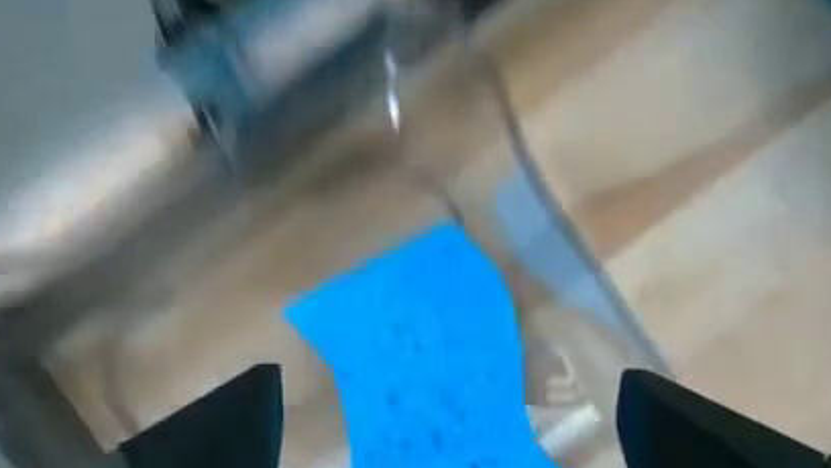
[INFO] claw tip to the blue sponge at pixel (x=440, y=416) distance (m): 0.102
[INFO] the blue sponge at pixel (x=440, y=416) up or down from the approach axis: down
